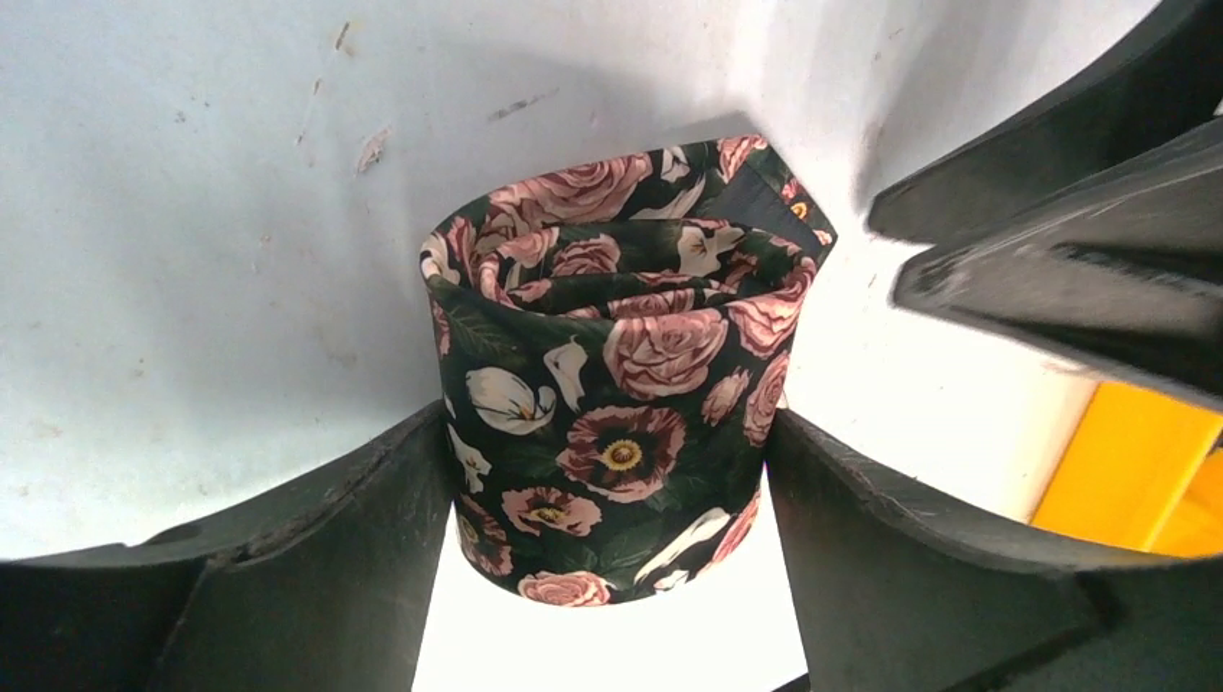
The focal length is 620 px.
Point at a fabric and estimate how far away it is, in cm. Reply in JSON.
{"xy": [617, 302], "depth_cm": 13.4}
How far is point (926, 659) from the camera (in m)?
0.073
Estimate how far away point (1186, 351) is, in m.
0.146
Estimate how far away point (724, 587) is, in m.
0.253
